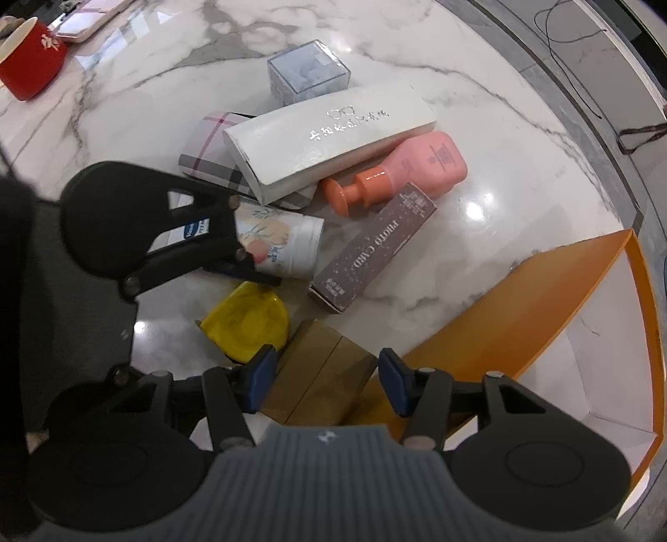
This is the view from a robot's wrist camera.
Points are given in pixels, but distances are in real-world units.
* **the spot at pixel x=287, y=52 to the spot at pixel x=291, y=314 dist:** 19.7 cm
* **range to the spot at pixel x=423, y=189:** 19.7 cm
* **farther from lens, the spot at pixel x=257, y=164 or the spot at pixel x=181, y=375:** the spot at pixel x=181, y=375
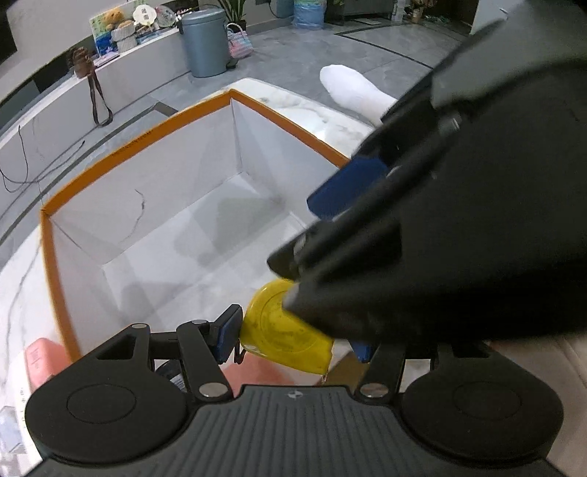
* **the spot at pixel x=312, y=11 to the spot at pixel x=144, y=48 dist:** 141.6 cm
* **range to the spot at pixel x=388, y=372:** 6.7 cm
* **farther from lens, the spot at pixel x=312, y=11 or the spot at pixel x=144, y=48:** the spot at pixel x=312, y=11
